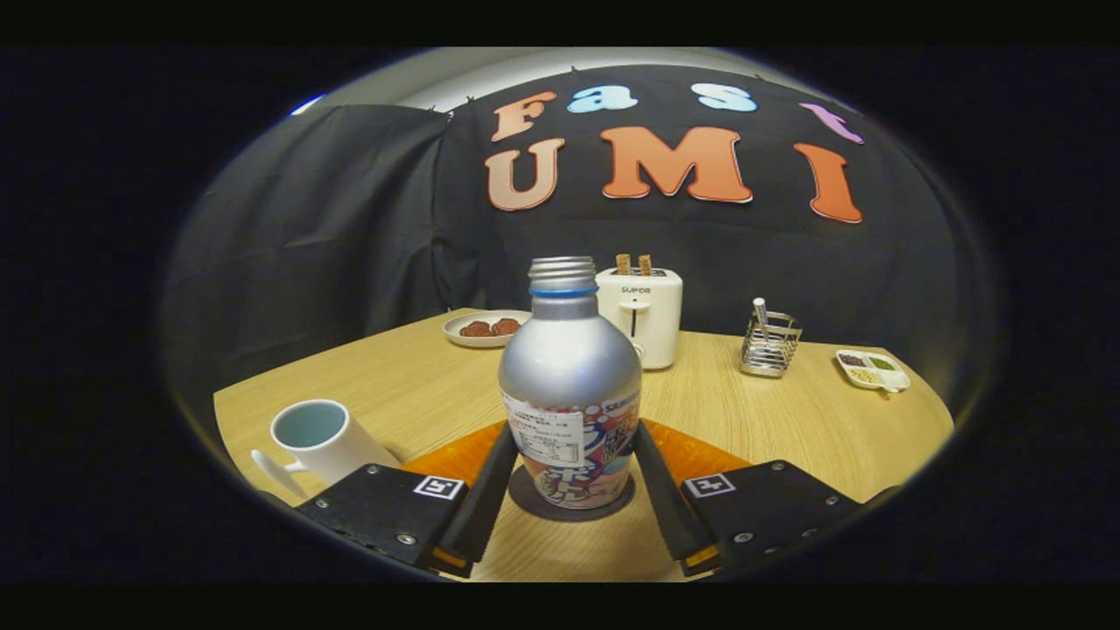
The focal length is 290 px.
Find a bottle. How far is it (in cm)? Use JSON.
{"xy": [570, 373], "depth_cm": 10.0}
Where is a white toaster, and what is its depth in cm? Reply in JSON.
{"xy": [640, 298], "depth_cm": 39.2}
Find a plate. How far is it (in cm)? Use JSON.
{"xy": [487, 316], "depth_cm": 68.5}
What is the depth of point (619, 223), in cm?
70.2
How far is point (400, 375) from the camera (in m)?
0.40
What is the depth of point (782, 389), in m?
0.32
